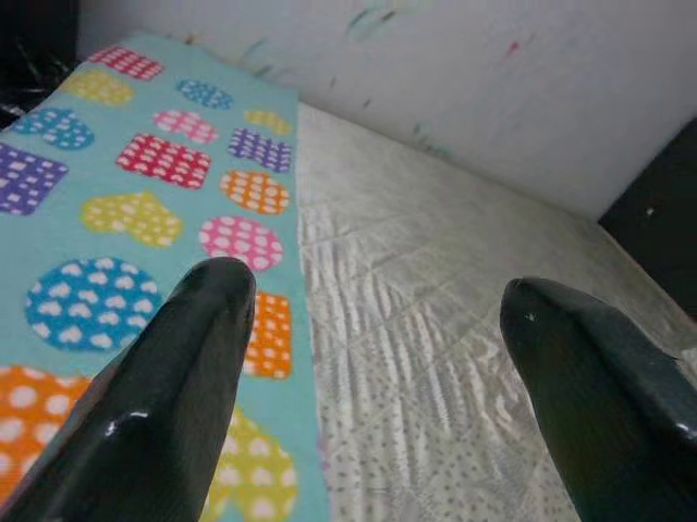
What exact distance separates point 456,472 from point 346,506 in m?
0.153

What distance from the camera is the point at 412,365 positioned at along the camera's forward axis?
0.617 metres

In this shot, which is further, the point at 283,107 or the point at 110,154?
the point at 283,107

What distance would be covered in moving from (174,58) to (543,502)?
3.704 feet

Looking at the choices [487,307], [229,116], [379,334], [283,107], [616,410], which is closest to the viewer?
[616,410]

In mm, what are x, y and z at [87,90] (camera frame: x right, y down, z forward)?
(-465, -303, 775)

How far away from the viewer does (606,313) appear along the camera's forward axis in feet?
0.254

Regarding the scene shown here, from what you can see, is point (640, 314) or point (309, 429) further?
point (640, 314)

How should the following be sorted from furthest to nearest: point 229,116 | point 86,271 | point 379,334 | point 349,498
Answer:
point 229,116, point 379,334, point 86,271, point 349,498

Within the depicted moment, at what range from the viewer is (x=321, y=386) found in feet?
1.707

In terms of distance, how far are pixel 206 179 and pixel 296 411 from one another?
0.433 m

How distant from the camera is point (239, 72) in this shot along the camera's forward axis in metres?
1.163

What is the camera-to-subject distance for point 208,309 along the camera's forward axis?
7.6cm

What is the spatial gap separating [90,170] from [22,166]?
0.079 metres

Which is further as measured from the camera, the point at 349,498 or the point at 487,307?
the point at 487,307

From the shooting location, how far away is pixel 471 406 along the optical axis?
608 millimetres

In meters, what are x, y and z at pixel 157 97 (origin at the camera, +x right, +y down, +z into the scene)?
(-0.383, -0.326, 0.866)

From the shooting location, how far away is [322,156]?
3.338 ft

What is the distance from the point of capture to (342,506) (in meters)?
0.425

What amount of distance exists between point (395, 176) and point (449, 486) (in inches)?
31.07

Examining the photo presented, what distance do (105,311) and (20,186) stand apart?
223mm

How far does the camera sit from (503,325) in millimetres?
104

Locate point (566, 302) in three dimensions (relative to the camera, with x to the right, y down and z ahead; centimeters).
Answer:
(4.0, 0.8, 8.3)
